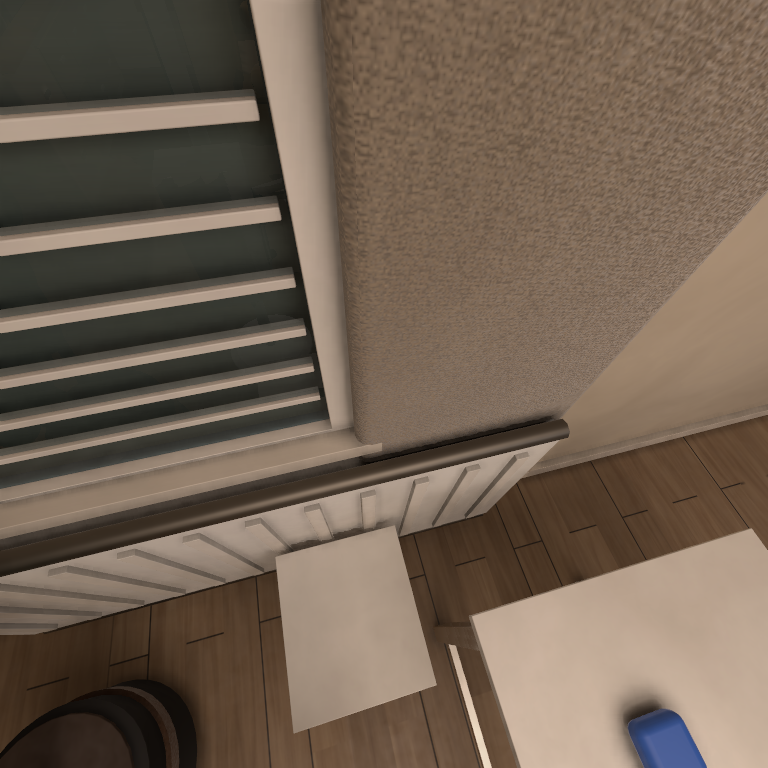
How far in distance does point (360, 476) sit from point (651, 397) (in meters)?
1.14

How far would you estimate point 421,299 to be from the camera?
47.8 cm

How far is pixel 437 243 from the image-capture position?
1.346 ft

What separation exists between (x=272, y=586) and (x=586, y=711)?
115.1cm

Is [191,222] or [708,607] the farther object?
[708,607]

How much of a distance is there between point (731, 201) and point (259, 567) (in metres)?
1.47

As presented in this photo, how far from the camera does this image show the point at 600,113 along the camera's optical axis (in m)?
0.34

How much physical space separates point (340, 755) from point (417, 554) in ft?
2.19

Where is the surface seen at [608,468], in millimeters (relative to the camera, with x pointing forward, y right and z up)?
(1813, 1053, -396)

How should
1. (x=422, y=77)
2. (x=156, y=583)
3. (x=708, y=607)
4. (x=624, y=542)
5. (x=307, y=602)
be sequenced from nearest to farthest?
(x=422, y=77) < (x=708, y=607) < (x=307, y=602) < (x=156, y=583) < (x=624, y=542)

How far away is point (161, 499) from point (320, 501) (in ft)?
1.06

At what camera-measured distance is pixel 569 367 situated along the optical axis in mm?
749

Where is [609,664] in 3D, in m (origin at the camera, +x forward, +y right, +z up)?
(0.751, 0.438, -0.545)

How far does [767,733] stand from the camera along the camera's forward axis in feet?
2.31

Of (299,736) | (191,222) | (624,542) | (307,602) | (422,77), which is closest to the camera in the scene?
(422,77)

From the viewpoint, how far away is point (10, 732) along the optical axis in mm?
1263

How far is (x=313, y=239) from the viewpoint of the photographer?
426mm

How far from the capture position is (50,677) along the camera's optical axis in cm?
134.1

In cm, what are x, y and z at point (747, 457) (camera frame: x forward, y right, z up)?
(186.4, 175.3, -35.5)

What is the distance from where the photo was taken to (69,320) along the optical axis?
447 mm

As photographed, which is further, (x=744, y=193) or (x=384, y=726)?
(x=384, y=726)

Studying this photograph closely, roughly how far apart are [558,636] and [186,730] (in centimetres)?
121.2

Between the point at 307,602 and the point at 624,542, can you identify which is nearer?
the point at 307,602
